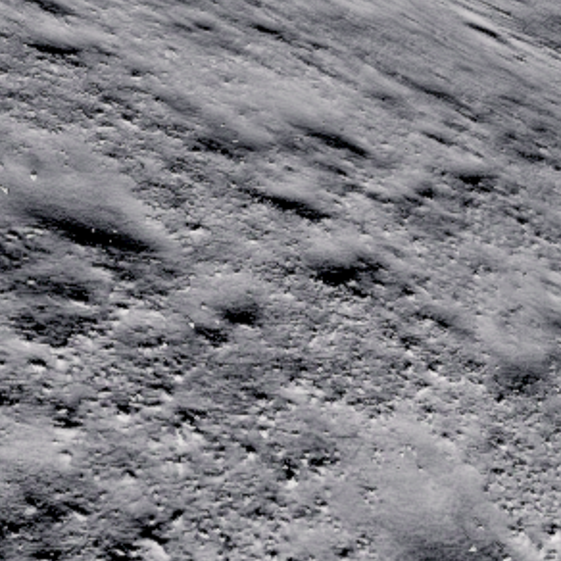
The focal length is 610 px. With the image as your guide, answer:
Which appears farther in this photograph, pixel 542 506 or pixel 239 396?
pixel 542 506

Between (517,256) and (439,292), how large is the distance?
202cm

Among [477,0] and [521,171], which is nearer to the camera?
[521,171]

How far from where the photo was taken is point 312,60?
1020cm

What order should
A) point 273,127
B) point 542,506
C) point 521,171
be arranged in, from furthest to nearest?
1. point 521,171
2. point 273,127
3. point 542,506

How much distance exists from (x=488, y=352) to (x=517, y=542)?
7.04ft

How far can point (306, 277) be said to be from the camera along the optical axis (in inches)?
236

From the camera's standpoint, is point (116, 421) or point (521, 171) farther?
point (521, 171)

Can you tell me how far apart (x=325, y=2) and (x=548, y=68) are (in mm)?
7247

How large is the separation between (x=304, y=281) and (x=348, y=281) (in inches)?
21.2

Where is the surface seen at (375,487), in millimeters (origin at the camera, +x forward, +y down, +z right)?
(4460, 1559, 721)

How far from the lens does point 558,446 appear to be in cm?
565

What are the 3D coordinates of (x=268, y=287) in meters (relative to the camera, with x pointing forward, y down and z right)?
(5.67, 0.08, -0.10)

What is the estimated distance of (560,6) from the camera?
2451 centimetres

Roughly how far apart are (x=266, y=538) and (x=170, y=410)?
1.10m

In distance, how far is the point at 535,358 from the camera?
21.5 feet

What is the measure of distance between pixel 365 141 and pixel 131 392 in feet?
18.8

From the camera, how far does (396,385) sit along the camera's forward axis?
536cm

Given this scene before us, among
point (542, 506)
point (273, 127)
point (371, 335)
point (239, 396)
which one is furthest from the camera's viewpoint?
point (273, 127)

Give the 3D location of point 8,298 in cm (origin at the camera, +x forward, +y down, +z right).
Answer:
(449, 15, -191)

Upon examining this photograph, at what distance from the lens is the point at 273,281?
5.76 metres

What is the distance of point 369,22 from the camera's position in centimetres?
1307

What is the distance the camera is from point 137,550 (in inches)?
138
